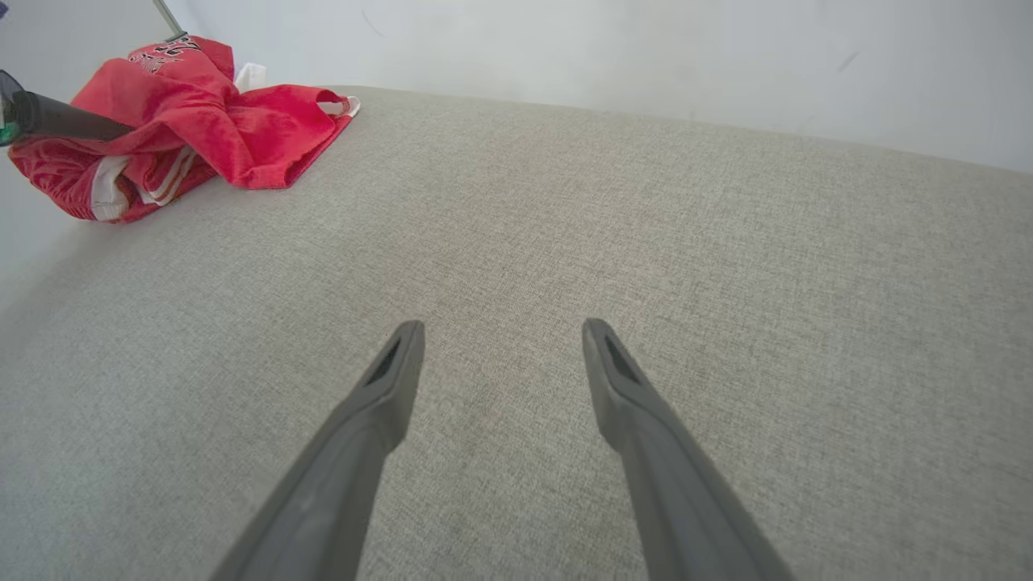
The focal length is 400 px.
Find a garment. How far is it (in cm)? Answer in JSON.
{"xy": [253, 135], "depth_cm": 28.6}
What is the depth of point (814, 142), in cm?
23.6
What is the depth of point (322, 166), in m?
0.284
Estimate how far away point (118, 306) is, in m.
0.227
